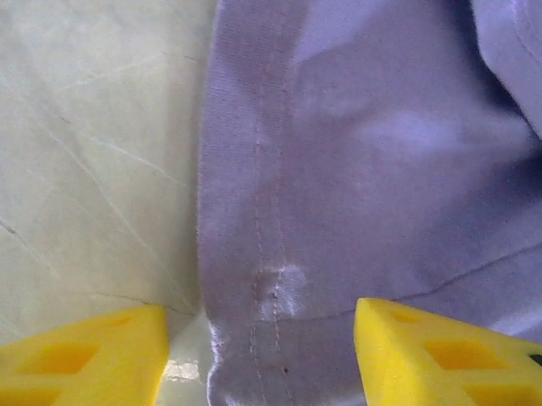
how far do the fingers have to go forward to get to the purple cloth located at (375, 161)
In centimeters, please. Return JSON.
=> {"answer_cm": 2.8}
What left-right and up-down translation of the end effector aligns it with the purple cloth, leaving depth alone? In centimeters, please. Return JSON. Count right and up as positive.
=> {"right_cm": 3.3, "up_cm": 2.9}
